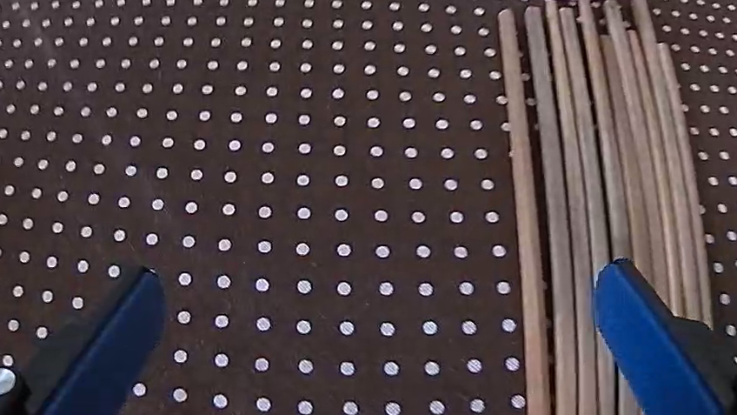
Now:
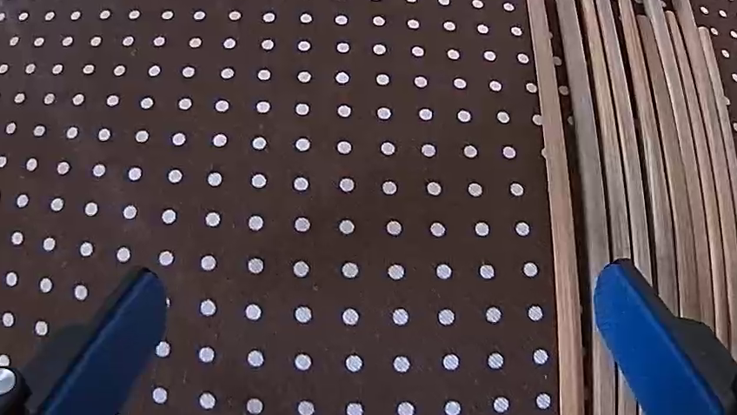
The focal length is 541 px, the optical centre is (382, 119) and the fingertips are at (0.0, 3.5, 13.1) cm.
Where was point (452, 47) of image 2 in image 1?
[433, 67]
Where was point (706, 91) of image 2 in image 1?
[663, 100]
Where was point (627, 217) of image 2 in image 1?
[584, 207]
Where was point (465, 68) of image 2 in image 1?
[443, 85]
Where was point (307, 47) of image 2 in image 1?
[308, 68]
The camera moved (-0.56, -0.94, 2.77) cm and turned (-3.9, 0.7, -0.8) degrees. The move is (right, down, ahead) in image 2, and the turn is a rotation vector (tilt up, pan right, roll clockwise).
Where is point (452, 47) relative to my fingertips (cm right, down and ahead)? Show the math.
Same point in image 1: (433, 67)
Lens distortion: small
Corrected for the turn = (433, 67) rotated by (3.9, -0.7, 0.8) degrees = (428, 30)
Shift in x = 428 - 452 = -24 px
Pixels from centre = 428 - 382 = 46 px
Depth = (focal length * move right - pixels from centre * move ahead) / shift = (541 * (-0.56) - 46 * 2.77) / (-24) = (-302.96 - 127.42) / (-24) = -430.38 / (-24) = 17.9 cm
Right of the camera = (x - centre x) * depth / focal length = (452 - 382) * 17.9 / 541 = 2.3 cm
Down from the camera = (y - centre y) * depth / focal length = (47 - 119) * 17.9 / 541 = -2.4 cm
Offset = (right, down, depth) - fingertips = (2.3, -2.4, 17.9) - (0.0, 3.5, 13.1) = (2.3, -5.9, 4.8) cm
Between the fingers? no
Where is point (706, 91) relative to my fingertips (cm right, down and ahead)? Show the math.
Same point in image 1: (663, 100)
Lens distortion: too large to triangulate
Depth by eye ≈ 16.6 cm
Right of the camera ≈ 11.5 cm
Down from the camera ≈ -1.0 cm
Offset = (right, down, depth) - fingertips = (11.5, -1.0, 16.6) - (0.0, 3.5, 13.1) = (11.5, -4.5, 3.5) cm
Between the fingers? no
